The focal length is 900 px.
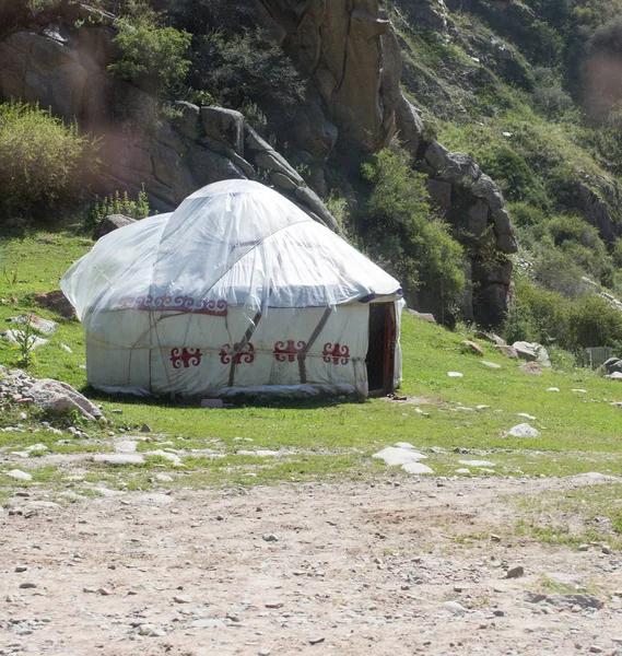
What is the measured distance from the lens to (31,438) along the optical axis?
30.0 ft

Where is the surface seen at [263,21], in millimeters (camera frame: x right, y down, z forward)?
(-1617, -10548, 31094)

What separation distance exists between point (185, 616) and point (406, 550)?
185cm

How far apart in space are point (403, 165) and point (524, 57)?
34930 mm

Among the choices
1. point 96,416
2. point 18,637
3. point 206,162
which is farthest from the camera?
point 206,162

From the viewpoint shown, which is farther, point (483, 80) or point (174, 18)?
point (483, 80)

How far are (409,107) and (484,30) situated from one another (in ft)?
95.4

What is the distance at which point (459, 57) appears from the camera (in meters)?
55.0

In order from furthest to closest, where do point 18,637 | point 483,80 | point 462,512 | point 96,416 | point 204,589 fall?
point 483,80 → point 96,416 → point 462,512 → point 204,589 → point 18,637

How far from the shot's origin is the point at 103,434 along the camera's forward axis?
32.5 feet

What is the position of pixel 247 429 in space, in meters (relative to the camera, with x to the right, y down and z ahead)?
(-0.80, 1.27, 11.37)

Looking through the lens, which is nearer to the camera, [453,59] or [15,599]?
[15,599]

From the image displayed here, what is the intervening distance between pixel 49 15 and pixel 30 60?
5.35 ft

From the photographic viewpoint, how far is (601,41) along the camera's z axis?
64125 millimetres

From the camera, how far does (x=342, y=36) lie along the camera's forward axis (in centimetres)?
3158

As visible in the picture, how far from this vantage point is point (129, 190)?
83.1 feet

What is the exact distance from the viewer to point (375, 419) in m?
13.2

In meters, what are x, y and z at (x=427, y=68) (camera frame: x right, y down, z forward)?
(6.81, -15.12, 52.62)

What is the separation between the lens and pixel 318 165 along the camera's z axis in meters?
29.9

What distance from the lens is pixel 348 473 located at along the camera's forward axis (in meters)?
8.73

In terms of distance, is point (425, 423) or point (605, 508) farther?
point (425, 423)

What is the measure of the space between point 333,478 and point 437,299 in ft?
73.1

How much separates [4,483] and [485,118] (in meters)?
49.3
